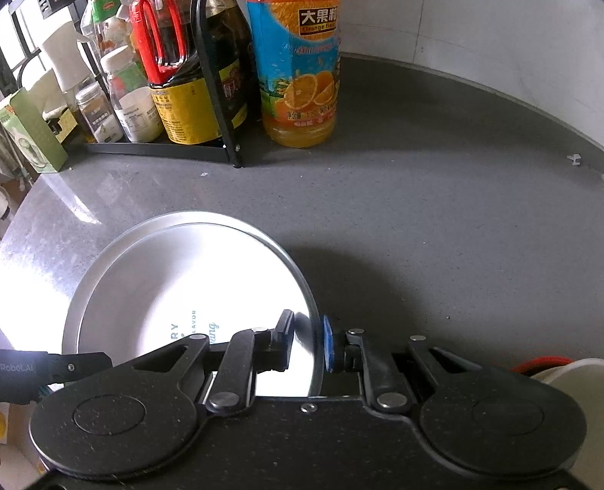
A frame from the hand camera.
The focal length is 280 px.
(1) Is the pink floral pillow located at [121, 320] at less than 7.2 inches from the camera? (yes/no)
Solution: I can't see the pink floral pillow here.
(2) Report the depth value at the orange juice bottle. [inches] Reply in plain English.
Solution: It's roughly 9 inches from the lens.
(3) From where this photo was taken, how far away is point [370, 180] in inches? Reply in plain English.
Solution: Approximately 11 inches.
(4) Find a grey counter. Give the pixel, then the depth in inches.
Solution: [415, 211], 10 inches
